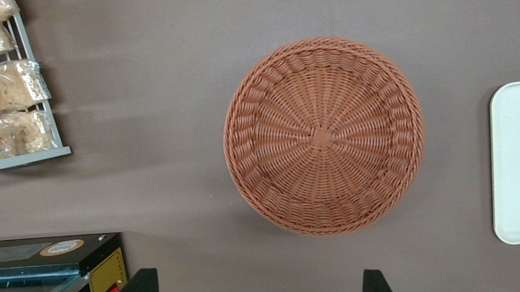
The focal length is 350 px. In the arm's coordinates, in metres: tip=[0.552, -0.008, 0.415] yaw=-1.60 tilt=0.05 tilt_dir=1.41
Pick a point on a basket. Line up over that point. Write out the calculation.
Basket: pixel (324, 141)
Spot straight below the gripper: (293, 156)
Offset right in the picture ≈ 0.048 m
Offset up in the picture ≈ 0.025 m
Picture right, in the arm's axes = (cos(yaw), sin(yaw)) = (cos(-1.60), sin(-1.60)) = (-0.029, -1.000)
Picture up, in the arm's axes = (-sin(yaw), cos(yaw)) = (1.000, -0.029)
Move = offset right × picture right + offset up × picture up = 0.048 × (-0.029, -1.000) + 0.025 × (1.000, -0.029) = (0.024, -0.049) m
Goal = tip + move = (0.552, -0.008) + (0.024, -0.049) = (0.576, -0.057) m
Distance to move = √(0.024² + (-0.049)²) = 0.055 m
Lined up to begin with (within 0.02 m)? 0.055 ≥ 0.02, so no
